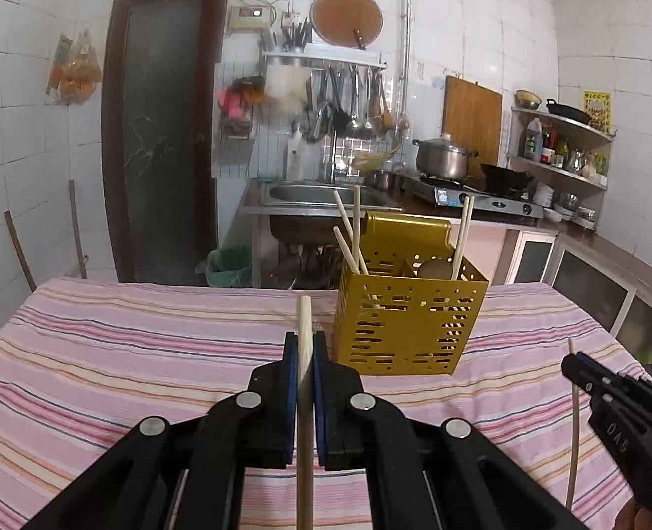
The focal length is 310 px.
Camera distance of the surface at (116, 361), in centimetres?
Approximately 28.3 cm.
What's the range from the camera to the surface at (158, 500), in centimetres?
The camera is 3.9 cm from the surface at (158, 500).
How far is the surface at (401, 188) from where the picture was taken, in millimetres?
The camera is 1457 mm from the surface at (401, 188).
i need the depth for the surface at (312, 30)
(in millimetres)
Close to 1184 mm.
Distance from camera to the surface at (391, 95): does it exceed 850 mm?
Yes
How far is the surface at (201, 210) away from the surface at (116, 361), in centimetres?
133.6 cm or so.
